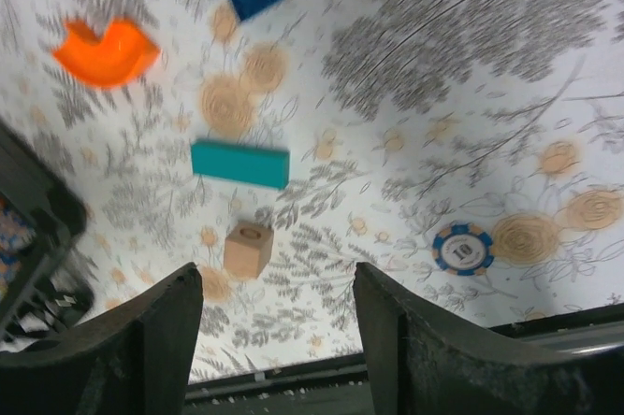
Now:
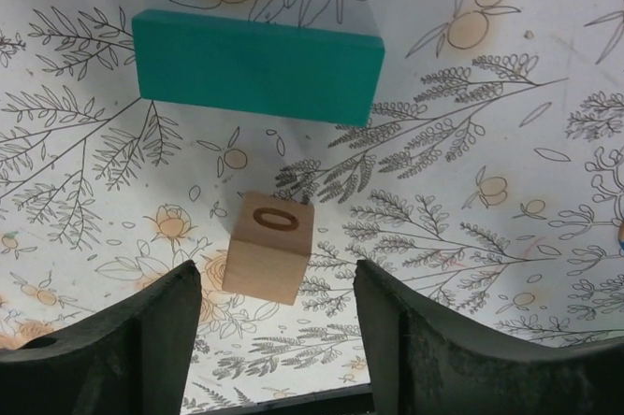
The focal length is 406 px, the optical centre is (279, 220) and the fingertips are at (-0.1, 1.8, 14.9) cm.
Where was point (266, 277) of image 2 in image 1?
[254, 271]
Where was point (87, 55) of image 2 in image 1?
[176, 156]
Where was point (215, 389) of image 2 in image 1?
[234, 356]
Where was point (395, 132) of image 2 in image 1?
[304, 194]
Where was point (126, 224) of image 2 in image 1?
[187, 236]
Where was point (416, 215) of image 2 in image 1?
[324, 238]
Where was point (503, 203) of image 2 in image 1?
[366, 233]
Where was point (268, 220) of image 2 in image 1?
[246, 233]
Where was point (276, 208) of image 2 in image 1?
[253, 229]
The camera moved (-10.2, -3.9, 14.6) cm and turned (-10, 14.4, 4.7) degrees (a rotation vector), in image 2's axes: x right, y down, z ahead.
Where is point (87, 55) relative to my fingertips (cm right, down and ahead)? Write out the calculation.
Same point in image 1: (176, 156)
Lens distortion: small
With the camera's turn undone = (176, 156) rotated by (10, -14.4, -4.7) degrees = (40, 84)
Shift in x = 40 - 87 = -47 px
Pixels from centre = 40 - 279 = -239 px
Depth = (focal length · move right - pixels from centre · move ahead) / shift = (406 · (-10.2) - (-239) · 14.6) / (-47) = (-4141.2 - (-3489.4)) / (-47) = -651.8 / (-47) = 13.9 cm
Right of the camera = (x - centre x) · depth / focal length = (87 - 279) · 13.9 / 406 = -6.6 cm
Down from the camera = (y - centre y) · depth / focal length = (55 - 220) · 13.9 / 406 = -5.6 cm
Offset = (right, down, depth) - fingertips = (-6.6, -5.6, 13.9) - (-0.1, 1.8, 14.9) = (-6.5, -7.4, -1.0) cm
Between the fingers? no
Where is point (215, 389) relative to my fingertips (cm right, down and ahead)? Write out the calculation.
Same point in image 1: (234, 356)
Lens distortion: small
With the camera's turn undone = (234, 356) rotated by (10, -14.4, -4.7) degrees = (139, 293)
Shift in y = 293 - 389 = -96 px
Pixels from centre = 293 - 220 = 73 px
Depth = (focal length · move down - pixels from centre · move ahead) / shift = (406 · (-3.9) - 73 · 14.6) / (-96) = (-1583.4 - 1065.8) / (-96) = -2649.2 / (-96) = 27.6 cm
Right of the camera = (x - centre x) · depth / focal length = (215 - 279) · 27.6 / 406 = -4.4 cm
Down from the camera = (y - centre y) · depth / focal length = (389 - 220) · 27.6 / 406 = 11.5 cm
Offset = (right, down, depth) - fingertips = (-4.4, 11.5, 27.6) - (-0.1, 1.8, 14.9) = (-4.3, 9.7, 12.7) cm
Between the fingers? no
